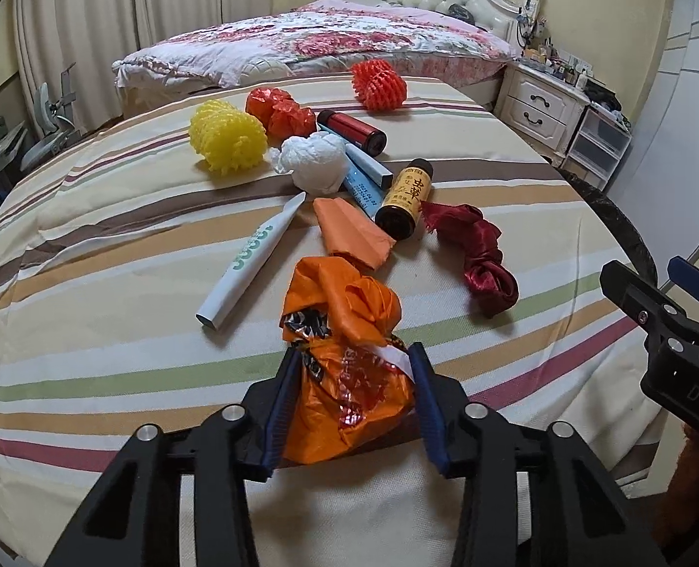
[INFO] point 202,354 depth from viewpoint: 0.131 m
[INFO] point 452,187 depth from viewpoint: 0.212 m
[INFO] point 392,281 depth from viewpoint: 0.160 m
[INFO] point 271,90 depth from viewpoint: 0.220 m
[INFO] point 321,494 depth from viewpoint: 0.099 m
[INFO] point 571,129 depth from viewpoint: 1.215 m
